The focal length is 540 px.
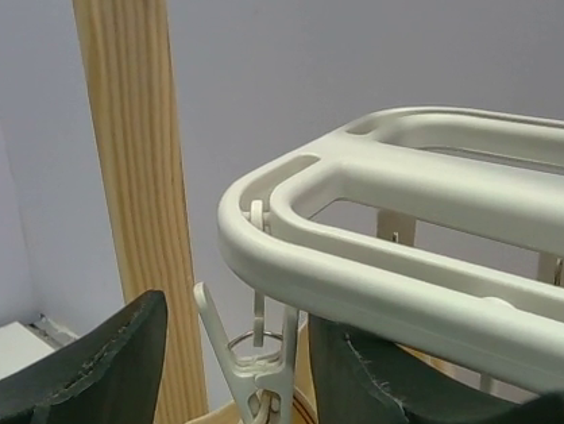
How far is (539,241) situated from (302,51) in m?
0.332

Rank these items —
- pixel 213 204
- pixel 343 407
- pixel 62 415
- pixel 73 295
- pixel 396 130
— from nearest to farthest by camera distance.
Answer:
pixel 62 415 → pixel 343 407 → pixel 396 130 → pixel 213 204 → pixel 73 295

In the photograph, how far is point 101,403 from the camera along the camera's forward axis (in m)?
0.085

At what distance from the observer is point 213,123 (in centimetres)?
51.1

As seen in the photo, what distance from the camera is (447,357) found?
9.4 centimetres

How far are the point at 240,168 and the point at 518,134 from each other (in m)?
0.359

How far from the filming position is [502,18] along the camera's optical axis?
335mm

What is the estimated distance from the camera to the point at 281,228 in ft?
0.392

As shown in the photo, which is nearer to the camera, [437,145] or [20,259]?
[437,145]

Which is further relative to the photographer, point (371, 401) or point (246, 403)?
point (246, 403)

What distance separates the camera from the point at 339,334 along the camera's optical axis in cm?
10.5

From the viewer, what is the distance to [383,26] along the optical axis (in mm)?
383

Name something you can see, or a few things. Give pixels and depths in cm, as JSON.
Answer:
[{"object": "white peg", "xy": [259, 376], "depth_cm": 14.1}]

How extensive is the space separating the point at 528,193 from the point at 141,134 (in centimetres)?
21.4

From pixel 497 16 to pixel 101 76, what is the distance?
0.785ft

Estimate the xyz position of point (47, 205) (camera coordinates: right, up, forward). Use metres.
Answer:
(-0.348, 0.009, 0.774)

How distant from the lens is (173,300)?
34.0 cm

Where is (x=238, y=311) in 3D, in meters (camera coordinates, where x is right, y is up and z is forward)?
(-0.048, -0.107, 0.571)
